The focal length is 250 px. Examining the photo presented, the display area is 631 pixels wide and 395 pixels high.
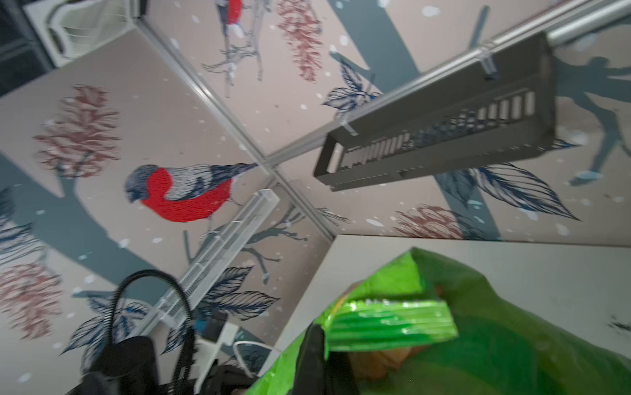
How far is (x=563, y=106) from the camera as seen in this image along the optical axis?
0.355 metres

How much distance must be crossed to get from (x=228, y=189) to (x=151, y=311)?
39.5 centimetres

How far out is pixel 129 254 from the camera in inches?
27.78

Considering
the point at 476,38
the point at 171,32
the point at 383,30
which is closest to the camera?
the point at 476,38

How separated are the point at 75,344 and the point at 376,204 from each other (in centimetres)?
86.8

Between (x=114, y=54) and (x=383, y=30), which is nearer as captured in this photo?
(x=383, y=30)

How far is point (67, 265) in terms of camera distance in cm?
63.5

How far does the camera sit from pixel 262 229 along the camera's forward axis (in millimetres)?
934

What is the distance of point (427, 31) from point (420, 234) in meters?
0.532

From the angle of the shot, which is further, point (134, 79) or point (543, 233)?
point (134, 79)

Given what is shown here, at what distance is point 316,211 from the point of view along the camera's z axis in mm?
1035

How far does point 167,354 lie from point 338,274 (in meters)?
0.562

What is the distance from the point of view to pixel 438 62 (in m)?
0.412

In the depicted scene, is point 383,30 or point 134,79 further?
point 134,79

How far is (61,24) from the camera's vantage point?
0.569 m

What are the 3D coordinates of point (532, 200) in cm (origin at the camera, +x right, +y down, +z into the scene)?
(44.1, 0.6, 48.2)

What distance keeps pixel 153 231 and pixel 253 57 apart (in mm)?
542

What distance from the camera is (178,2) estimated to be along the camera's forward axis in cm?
64.5

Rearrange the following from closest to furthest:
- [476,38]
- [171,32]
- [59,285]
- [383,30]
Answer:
[476,38]
[383,30]
[59,285]
[171,32]

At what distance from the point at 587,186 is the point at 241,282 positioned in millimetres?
916

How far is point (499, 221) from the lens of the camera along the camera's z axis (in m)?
0.560

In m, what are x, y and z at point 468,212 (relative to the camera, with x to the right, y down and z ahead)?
(0.380, 0.034, 0.596)

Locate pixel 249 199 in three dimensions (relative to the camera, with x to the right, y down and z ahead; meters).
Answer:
(-0.237, 0.008, 0.903)
